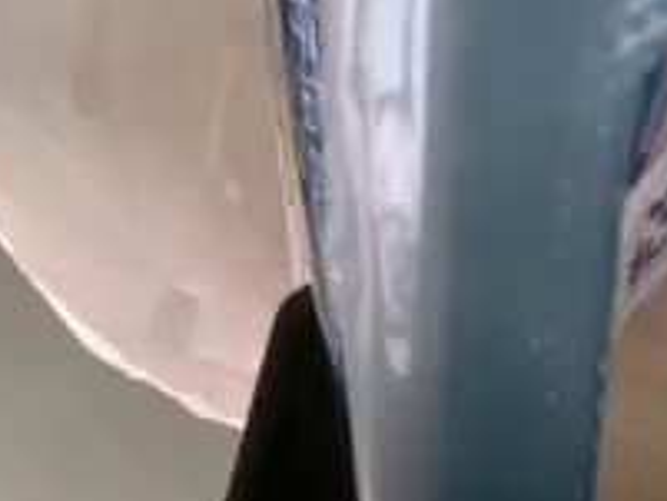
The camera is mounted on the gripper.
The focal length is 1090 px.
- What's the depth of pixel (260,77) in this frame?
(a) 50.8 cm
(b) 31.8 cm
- a
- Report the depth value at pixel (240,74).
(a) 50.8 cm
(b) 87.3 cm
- a
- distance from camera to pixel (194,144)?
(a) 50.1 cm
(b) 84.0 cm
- a
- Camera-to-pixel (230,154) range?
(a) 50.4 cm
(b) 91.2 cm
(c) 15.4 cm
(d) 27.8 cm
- a
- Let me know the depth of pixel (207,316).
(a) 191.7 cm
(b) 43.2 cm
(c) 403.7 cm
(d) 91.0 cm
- b
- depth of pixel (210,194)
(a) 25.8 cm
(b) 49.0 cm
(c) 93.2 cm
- b
